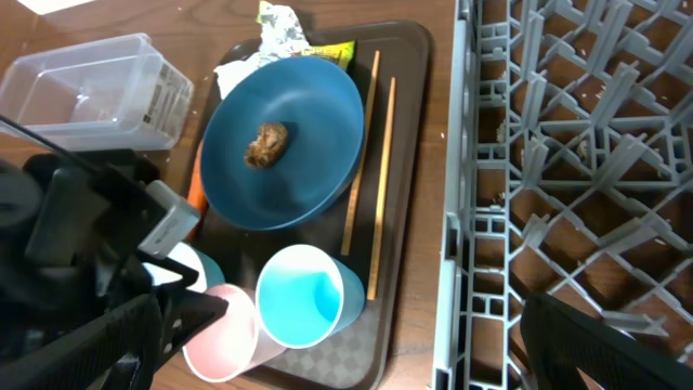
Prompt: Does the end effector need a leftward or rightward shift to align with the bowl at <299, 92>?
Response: Left for the bowl at <299, 92>.

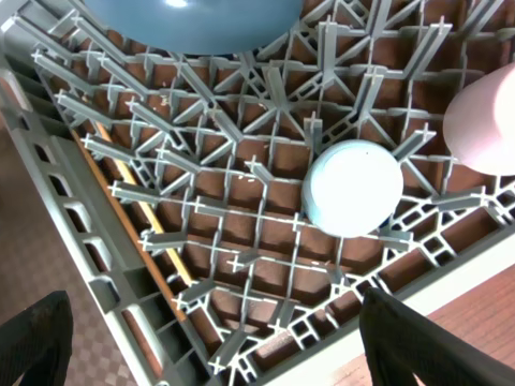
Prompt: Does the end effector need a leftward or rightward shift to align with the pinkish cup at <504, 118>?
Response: Right for the pinkish cup at <504, 118>.

